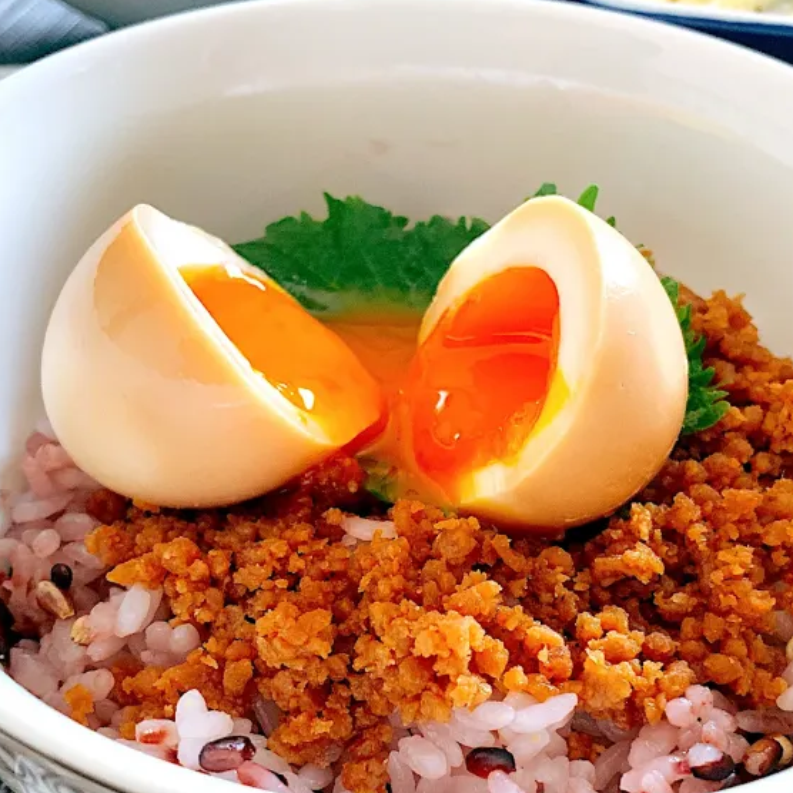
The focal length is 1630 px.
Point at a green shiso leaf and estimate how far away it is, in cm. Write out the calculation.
Location: (411, 277)
Opposite edges: (236, 247), (715, 371)
Size in the image = sqrt((715 - 236)^2 + (371 - 247)^2) = 495 px
Real size: about 7.6 cm
Depth = focal length * real size / size in the image = 1630 * 7.6 / 495 = 25.0 cm
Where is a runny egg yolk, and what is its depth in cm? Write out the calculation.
Location: (481, 375)
Opposite edges: (427, 478), (538, 270)
Size in the image = sqrt((538 - 427)^2 + (478 - 270)^2) = 236 px
Real size: about 3.2 cm
Depth = focal length * real size / size in the image = 1630 * 3.2 / 236 = 22.1 cm
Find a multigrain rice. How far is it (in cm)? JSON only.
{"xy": [472, 616], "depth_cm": 19.8}
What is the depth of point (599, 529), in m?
0.219
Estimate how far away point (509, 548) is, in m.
0.211
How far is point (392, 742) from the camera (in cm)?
20.1
